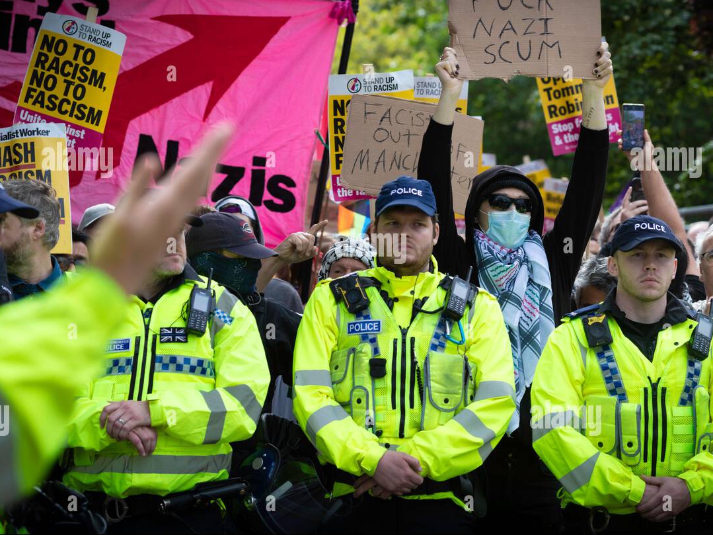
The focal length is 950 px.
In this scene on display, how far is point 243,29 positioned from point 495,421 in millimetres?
4397

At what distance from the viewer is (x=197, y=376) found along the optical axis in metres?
4.04

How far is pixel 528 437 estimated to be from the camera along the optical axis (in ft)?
14.7

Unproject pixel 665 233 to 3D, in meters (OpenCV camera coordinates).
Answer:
(1.42, -0.15, 4.34)

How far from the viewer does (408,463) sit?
12.6 feet

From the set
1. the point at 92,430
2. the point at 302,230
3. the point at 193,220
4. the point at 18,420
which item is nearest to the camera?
the point at 18,420

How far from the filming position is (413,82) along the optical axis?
6.79 m

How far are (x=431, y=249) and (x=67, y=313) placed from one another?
328 cm

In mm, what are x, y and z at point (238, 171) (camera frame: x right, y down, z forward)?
(-859, -700, 6959)

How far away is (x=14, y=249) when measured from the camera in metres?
4.38

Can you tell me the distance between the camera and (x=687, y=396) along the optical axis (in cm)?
408

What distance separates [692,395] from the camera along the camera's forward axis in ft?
13.4

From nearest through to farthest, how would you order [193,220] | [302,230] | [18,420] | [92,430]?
[18,420] → [92,430] → [193,220] → [302,230]

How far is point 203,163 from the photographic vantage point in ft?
4.20

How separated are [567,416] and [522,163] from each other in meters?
16.5

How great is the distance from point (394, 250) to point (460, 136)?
6.82ft

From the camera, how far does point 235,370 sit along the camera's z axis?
407 centimetres

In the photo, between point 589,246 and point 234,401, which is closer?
point 234,401

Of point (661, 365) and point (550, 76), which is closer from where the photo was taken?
point (661, 365)

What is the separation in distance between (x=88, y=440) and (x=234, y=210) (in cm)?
216

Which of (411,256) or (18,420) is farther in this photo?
(411,256)

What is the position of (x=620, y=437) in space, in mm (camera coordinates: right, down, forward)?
(1122, 721, 4008)

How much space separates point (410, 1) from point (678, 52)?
7437mm
